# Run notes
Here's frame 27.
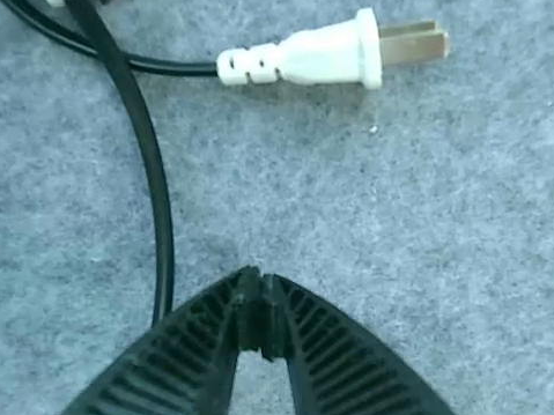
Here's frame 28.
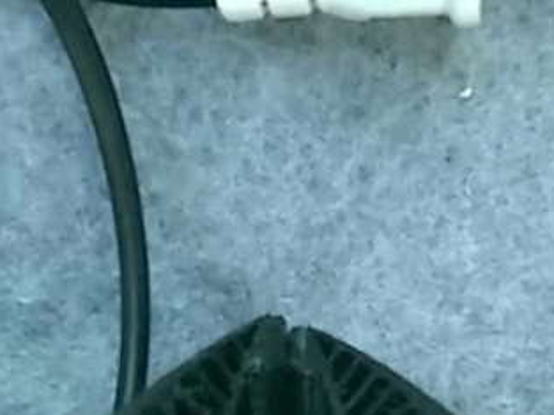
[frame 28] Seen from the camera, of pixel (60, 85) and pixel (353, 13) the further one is pixel (60, 85).
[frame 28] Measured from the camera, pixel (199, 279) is 14.3 centimeters away.
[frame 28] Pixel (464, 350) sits 14.2 centimeters from the camera.
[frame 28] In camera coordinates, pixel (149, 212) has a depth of 14.2 centimeters.
